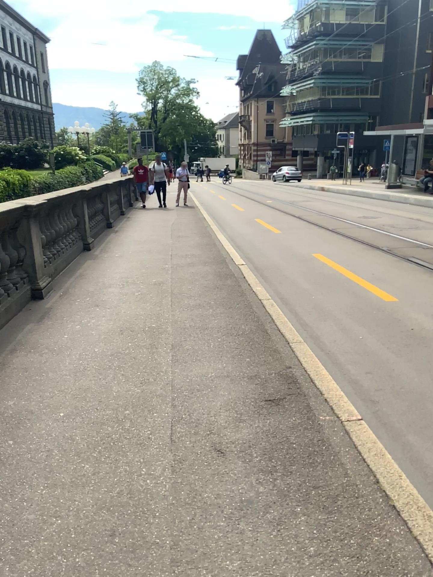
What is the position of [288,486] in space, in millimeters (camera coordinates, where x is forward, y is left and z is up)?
(2236, -342, -958)

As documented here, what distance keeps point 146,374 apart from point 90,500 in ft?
4.32

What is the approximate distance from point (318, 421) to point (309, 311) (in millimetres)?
2274

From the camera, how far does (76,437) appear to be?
8.63 ft

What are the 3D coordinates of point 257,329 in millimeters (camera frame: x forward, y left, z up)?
(4371, -380, -429)

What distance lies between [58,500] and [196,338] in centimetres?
211

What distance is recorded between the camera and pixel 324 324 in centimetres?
468

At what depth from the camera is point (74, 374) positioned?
3391mm

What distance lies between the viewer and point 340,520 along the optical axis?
6.66 ft

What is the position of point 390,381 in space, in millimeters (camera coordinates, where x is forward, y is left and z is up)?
(3496, -1277, -723)

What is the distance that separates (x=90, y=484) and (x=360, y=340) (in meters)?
2.83

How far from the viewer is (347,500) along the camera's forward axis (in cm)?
215

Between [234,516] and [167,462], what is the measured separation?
51 centimetres

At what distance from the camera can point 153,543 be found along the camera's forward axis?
1907 millimetres

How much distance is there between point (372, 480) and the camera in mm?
2301

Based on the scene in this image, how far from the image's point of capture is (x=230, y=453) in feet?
8.21

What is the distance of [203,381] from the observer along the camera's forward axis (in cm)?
333

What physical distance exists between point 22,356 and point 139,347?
90 cm
